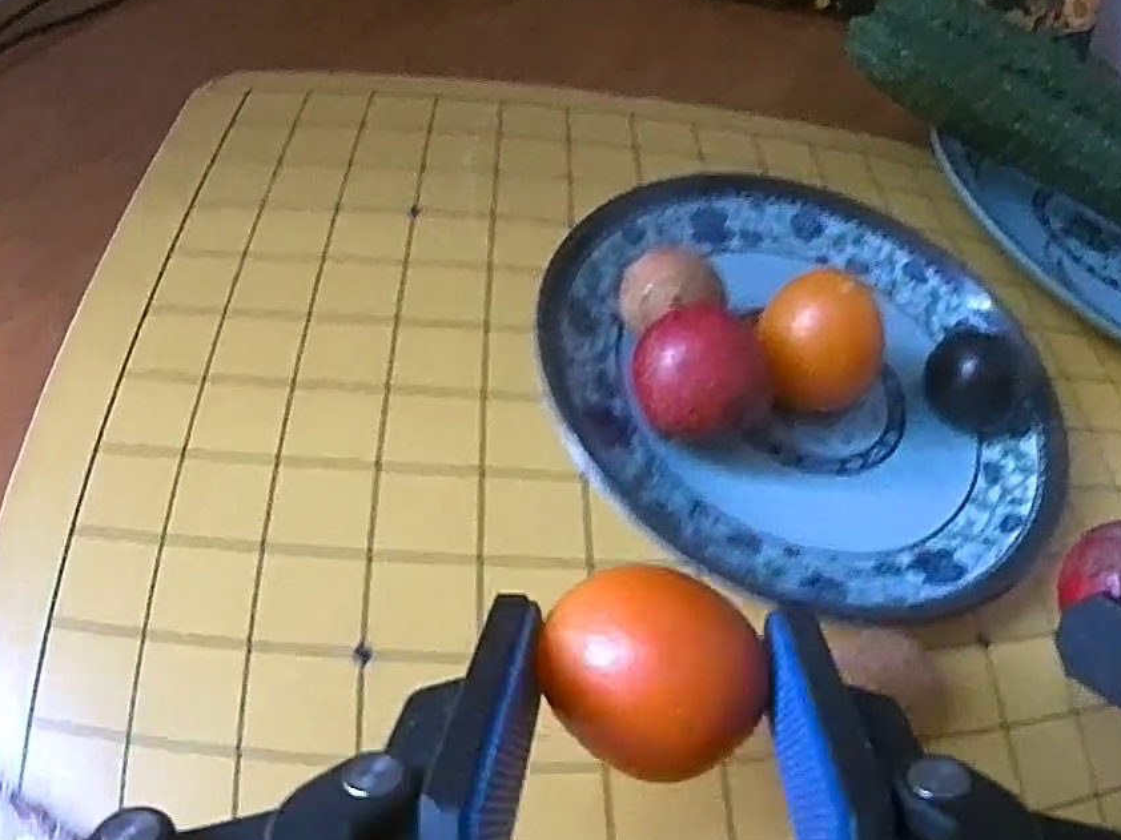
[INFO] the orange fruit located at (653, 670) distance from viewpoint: 10.4 centimeters
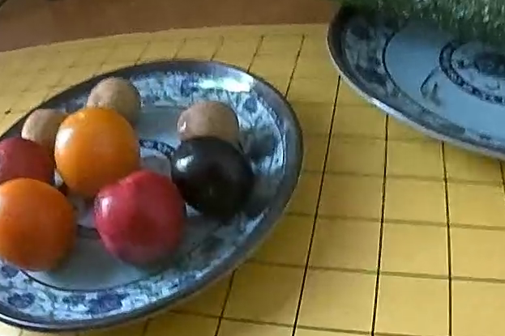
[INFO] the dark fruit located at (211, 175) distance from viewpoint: 16.2 centimeters
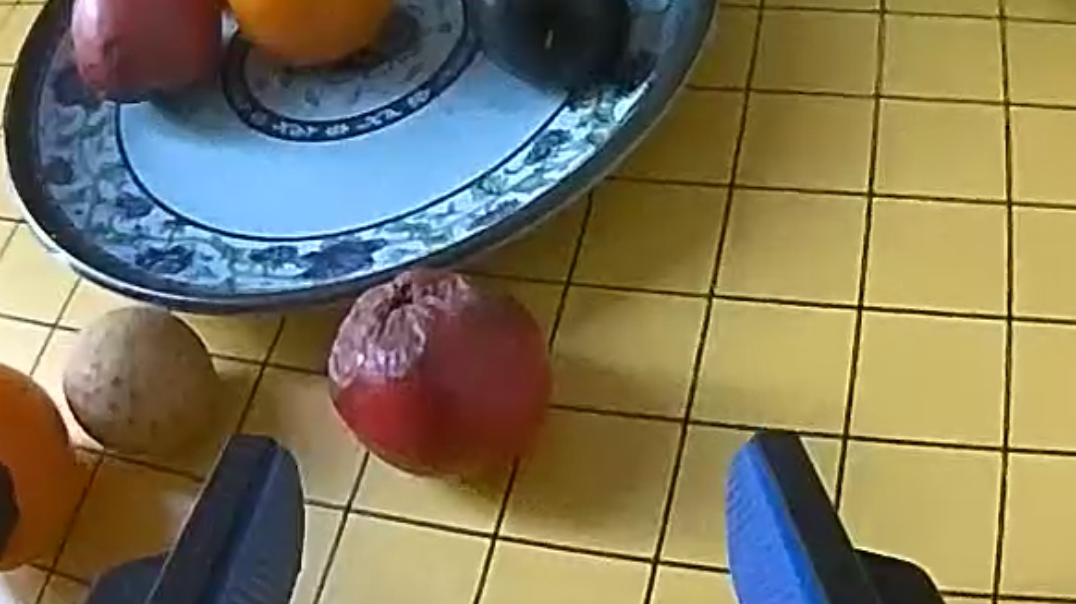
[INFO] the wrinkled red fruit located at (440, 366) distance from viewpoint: 14.6 centimeters
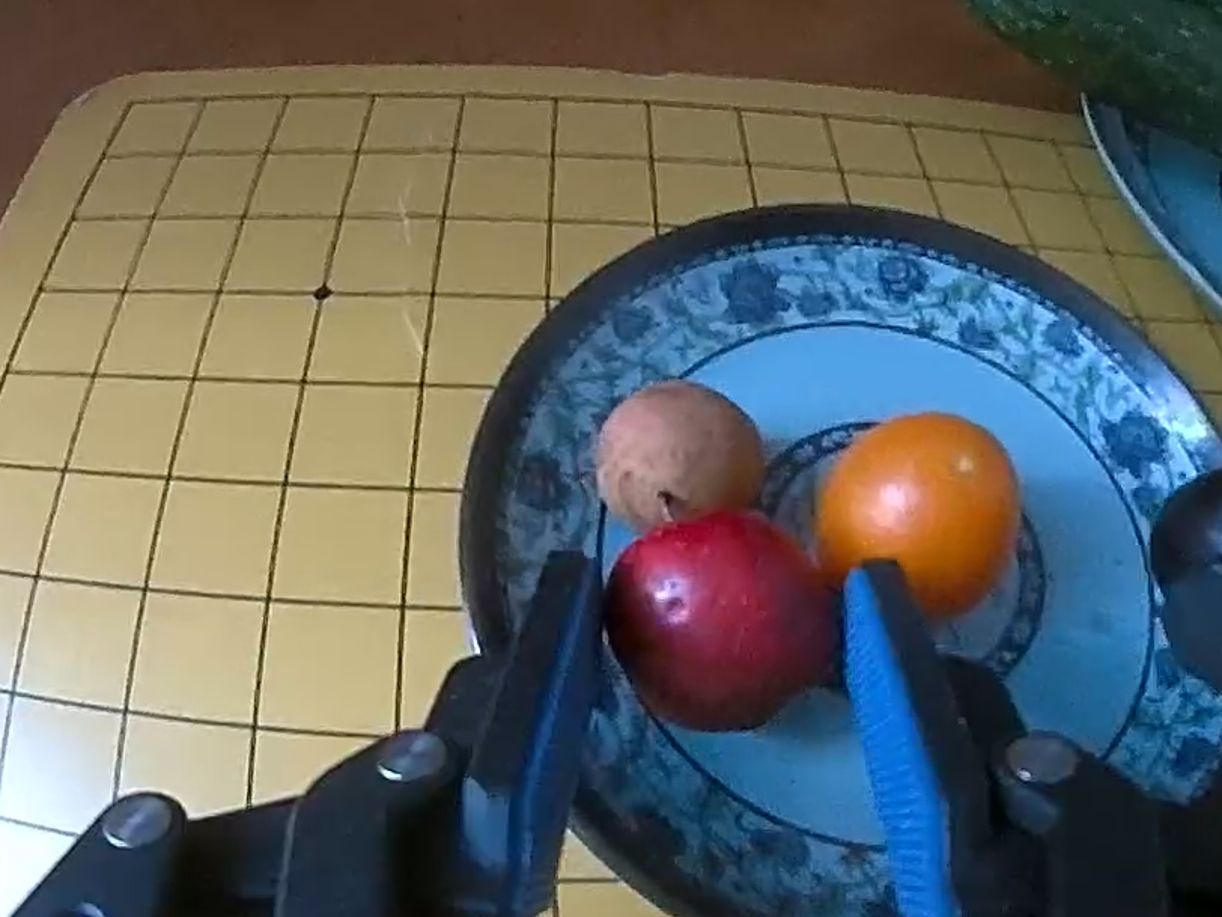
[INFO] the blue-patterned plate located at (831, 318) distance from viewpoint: 18.7 centimeters
